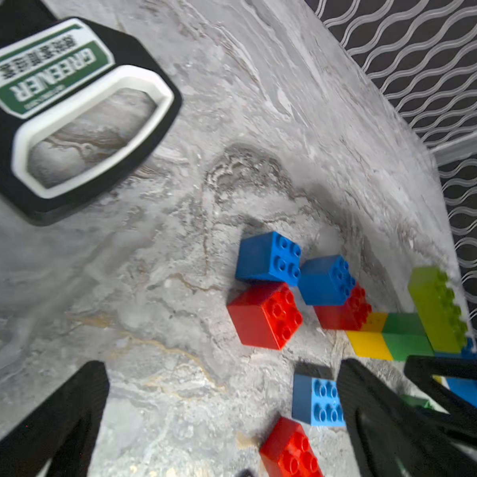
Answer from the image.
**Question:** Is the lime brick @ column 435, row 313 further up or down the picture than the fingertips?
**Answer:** The lime brick @ column 435, row 313 is further up in the picture.

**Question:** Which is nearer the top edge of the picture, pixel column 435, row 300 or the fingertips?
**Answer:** Pixel column 435, row 300 is closer to the top edge than the fingertips.

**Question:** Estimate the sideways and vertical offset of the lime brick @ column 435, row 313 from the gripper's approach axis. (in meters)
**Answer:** It's 0.178 m to the right and 0.075 m down.

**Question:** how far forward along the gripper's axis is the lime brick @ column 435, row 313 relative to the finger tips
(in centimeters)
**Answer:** Looks like 10.7 cm.

